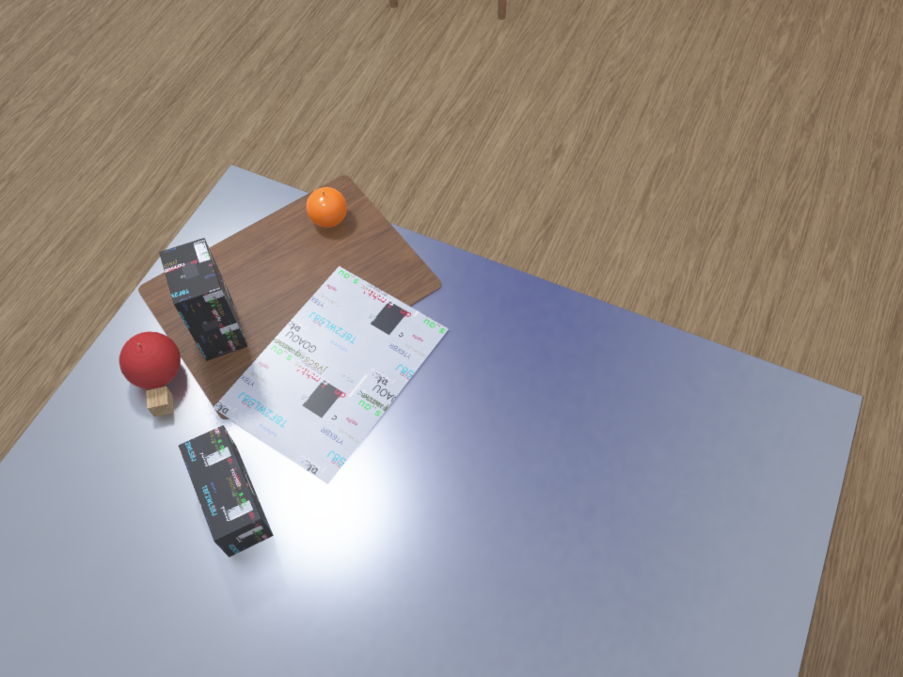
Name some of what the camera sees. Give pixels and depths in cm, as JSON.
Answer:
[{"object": "box", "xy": [202, 299], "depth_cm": 108.4}]

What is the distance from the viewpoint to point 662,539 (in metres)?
1.072

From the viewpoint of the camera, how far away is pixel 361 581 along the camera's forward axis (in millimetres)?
1048

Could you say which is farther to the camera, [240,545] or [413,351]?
[413,351]

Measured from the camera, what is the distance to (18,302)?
7.352 ft

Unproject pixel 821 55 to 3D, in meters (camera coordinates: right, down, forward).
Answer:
(1.230, -0.939, 2.695)

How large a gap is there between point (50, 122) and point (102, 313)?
0.779 metres

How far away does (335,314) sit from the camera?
124.6 centimetres

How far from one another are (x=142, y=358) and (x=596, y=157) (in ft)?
5.626

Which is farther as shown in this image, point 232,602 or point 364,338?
point 364,338

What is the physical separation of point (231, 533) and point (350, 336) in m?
0.351

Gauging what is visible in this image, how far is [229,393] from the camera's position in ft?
3.873

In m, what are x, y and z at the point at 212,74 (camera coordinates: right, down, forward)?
(-0.790, -0.870, 2.676)

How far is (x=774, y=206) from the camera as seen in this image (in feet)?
7.822

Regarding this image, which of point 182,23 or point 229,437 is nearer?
point 229,437

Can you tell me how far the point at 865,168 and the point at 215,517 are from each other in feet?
7.341

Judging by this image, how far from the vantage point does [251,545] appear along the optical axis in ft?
3.507

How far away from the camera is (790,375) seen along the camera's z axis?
119.0 cm
